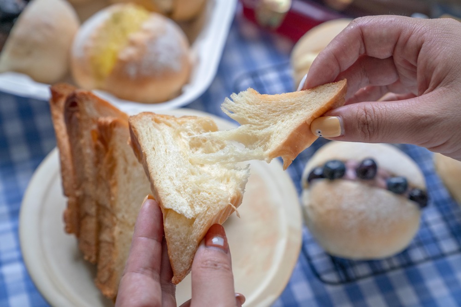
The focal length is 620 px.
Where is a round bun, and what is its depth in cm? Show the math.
Pixel: (361, 204)
Edge pixels: (311, 158), (406, 246)
Span in pixels = √((406 - 311)² + (246 - 158)²) = 129 px
True span ≈ 8.7 cm
Distance = focal length × true span / span in pixels = 620 × 8.7 / 129 = 41.8 cm
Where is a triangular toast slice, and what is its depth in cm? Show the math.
Pixel: (185, 181)
Edge pixels: (165, 115), (189, 271)
Span in pixels = √((189 - 165)² + (271 - 115)²) = 158 px
True span ≈ 8.3 cm
Distance = focal length × true span / span in pixels = 620 × 8.3 / 158 = 32.6 cm
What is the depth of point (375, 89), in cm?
38.4
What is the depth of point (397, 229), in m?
0.409
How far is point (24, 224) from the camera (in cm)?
38.3
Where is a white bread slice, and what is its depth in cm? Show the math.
Pixel: (115, 200)
Edge pixels: (113, 299), (118, 118)
Span in pixels = √((118 - 113)² + (299 - 118)²) = 181 px
True span ≈ 10.8 cm
Distance = focal length × true span / span in pixels = 620 × 10.8 / 181 = 37.0 cm
